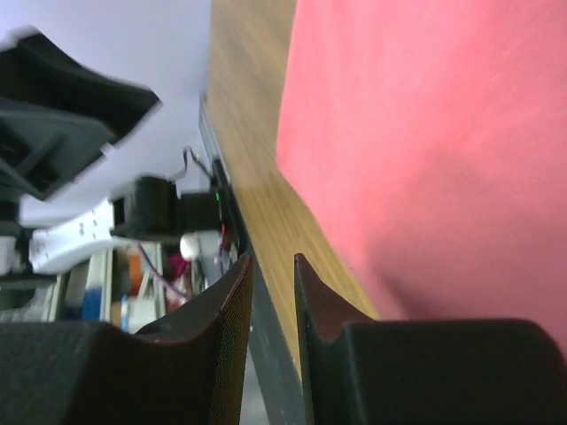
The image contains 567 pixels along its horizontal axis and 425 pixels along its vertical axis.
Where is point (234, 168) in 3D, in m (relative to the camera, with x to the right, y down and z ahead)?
(-0.072, -0.063, 0.483)

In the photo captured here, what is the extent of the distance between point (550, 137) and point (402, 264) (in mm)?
83

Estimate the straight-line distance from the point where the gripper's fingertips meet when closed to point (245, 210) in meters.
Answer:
0.295

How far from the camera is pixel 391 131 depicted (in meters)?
0.170

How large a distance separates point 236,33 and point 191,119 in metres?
0.307

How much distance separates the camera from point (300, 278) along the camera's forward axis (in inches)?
4.45

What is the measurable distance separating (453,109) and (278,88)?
0.665ft

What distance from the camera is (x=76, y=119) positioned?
21.8 cm

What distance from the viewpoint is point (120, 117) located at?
268 millimetres

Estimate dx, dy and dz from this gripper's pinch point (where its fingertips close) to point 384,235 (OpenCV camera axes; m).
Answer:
(0.057, -0.008, 0.031)

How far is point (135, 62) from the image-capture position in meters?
0.611

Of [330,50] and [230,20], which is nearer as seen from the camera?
[330,50]

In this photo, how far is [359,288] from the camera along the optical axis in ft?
0.675

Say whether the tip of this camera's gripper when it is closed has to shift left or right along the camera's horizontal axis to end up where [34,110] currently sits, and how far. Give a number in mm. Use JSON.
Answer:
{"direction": "left", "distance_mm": 156}

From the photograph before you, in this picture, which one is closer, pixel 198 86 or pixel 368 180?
pixel 368 180

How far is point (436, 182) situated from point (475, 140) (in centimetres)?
2.4

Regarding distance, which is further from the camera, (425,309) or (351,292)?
(351,292)

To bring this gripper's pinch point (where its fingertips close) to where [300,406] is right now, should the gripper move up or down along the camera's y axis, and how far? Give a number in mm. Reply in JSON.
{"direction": "down", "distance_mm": 148}

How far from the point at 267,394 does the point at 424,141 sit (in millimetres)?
352

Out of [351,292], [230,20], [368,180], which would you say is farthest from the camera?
[230,20]

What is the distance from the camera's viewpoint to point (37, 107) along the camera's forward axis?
0.224 meters

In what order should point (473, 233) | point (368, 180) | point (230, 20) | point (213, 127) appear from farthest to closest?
1. point (213, 127)
2. point (230, 20)
3. point (368, 180)
4. point (473, 233)

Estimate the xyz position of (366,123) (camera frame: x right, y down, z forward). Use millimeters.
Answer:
(44, -50, 189)

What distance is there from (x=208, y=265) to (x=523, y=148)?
63.6cm

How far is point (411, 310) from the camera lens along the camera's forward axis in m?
0.163

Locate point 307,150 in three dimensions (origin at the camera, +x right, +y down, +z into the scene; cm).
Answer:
(1.6, -4.7, 25.9)

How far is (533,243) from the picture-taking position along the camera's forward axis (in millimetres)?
109
